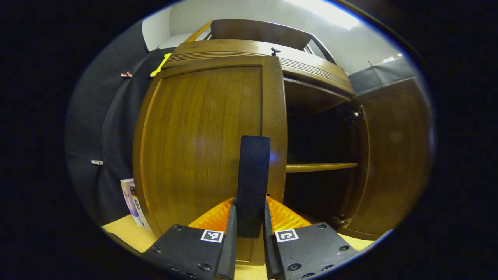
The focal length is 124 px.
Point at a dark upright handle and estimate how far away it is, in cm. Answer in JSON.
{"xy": [253, 171], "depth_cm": 11.2}
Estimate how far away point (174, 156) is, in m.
0.161
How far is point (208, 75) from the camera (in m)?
0.176
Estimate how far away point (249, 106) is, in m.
0.163
